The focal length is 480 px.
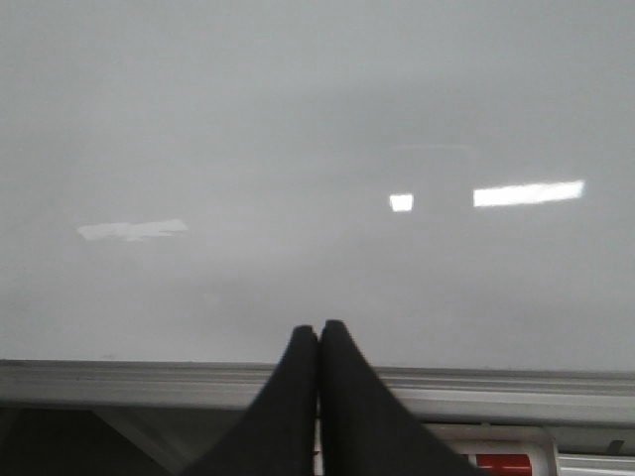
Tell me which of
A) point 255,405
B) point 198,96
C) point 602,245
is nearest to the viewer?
point 255,405

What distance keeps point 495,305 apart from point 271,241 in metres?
0.095

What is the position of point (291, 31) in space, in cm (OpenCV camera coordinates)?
(-1.2, -7.7, 19.2)

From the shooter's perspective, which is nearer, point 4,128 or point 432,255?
point 432,255

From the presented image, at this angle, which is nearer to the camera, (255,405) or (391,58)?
(255,405)

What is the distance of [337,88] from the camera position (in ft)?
0.632

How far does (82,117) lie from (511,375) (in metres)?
0.211

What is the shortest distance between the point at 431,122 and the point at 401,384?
0.346 feet

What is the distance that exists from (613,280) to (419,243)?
72 mm

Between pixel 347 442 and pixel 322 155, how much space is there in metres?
0.143

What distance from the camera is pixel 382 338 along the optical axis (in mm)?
203

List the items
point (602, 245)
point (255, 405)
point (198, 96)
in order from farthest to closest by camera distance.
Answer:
point (198, 96), point (602, 245), point (255, 405)

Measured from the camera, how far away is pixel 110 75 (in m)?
0.210

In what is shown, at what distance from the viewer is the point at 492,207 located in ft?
0.614

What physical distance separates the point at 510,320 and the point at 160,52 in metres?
0.180

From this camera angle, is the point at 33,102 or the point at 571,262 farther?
the point at 33,102

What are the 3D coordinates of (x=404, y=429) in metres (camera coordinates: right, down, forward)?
(0.012, 0.030, 0.071)

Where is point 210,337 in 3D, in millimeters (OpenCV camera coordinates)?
(-50, 50, 221)

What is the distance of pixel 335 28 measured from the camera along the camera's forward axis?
189mm

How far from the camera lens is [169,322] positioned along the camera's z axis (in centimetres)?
22.4

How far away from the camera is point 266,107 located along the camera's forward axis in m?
0.200

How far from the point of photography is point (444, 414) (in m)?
0.196

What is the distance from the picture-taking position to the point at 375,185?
195 millimetres
